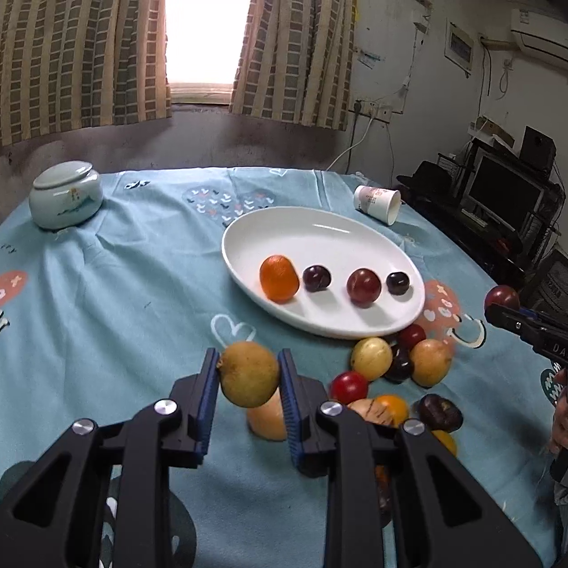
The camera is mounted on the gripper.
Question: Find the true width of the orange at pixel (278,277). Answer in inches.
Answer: To grasp the orange at pixel (278,277), the gripper must open about 1.4 inches.

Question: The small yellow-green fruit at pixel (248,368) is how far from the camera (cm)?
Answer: The small yellow-green fruit at pixel (248,368) sits 10.5 centimeters from the camera.

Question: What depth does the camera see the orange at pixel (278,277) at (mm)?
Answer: From the lens, the orange at pixel (278,277) is about 263 millimeters away.

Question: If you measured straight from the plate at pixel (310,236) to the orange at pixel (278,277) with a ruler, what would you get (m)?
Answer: As the crow flies, the plate at pixel (310,236) to the orange at pixel (278,277) is 0.167 meters.

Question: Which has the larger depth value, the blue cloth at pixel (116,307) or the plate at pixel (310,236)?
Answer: Given the blue cloth at pixel (116,307) and the plate at pixel (310,236), the farther one from the lens is the plate.

